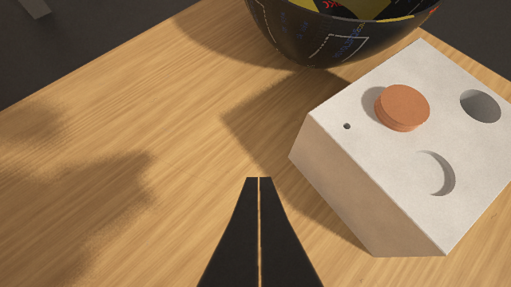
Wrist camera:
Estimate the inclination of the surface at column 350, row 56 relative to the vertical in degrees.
23 deg

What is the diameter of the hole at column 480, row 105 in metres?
0.024 m

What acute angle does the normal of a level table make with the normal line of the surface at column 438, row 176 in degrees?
0 deg

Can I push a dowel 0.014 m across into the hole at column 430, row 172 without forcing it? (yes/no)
yes

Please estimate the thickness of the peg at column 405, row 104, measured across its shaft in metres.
0.027 m

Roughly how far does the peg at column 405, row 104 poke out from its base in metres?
0.008 m

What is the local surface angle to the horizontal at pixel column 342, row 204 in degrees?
90 deg

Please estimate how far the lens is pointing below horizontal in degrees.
65 deg

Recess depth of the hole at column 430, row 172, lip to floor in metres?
0.003 m

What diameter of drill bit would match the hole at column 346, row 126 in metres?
0.004 m

